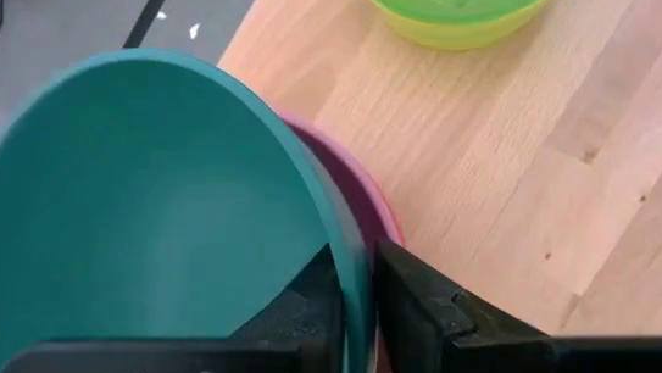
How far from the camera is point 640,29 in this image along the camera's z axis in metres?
0.326

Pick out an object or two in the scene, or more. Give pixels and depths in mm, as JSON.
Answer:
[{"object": "teal bowl", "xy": [142, 213], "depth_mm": 148}]

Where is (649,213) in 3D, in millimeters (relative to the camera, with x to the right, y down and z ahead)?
(249, 22, 309)

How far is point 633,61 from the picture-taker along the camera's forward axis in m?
0.324

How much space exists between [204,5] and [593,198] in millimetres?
1496

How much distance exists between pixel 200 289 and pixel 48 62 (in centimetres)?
193.9

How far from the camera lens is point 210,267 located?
14.6 cm

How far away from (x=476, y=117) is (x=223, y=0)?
57.72 inches

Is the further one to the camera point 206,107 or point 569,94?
point 569,94

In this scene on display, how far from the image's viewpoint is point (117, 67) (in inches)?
4.40

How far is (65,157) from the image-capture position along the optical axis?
0.435 feet

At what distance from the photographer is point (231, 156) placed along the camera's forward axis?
13.2 centimetres

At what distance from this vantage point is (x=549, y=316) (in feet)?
1.042

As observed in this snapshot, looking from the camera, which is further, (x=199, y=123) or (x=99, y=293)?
(x=99, y=293)

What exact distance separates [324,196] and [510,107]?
164 millimetres

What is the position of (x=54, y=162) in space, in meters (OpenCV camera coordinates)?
(-0.094, -0.008, 0.133)

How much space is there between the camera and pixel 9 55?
167.6 cm

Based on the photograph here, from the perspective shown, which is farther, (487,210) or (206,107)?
(487,210)
